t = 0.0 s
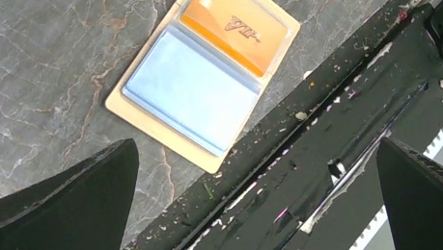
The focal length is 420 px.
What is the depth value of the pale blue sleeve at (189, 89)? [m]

~0.333 meters

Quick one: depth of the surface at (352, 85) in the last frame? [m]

~0.399 meters

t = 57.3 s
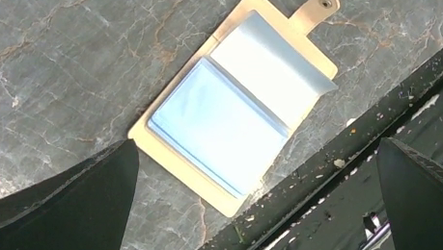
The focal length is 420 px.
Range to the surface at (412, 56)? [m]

~0.393 meters

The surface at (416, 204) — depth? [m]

~0.110 meters

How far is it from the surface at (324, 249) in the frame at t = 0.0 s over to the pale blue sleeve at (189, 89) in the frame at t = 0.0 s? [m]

~0.190 meters

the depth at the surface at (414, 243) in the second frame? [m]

~0.112 meters

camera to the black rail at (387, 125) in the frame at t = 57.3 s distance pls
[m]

~0.402 meters

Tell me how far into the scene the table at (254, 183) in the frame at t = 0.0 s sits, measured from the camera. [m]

~0.361 meters

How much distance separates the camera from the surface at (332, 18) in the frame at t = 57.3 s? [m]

~0.365 meters

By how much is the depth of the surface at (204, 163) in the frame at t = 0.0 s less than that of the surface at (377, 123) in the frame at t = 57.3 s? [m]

0.054 meters

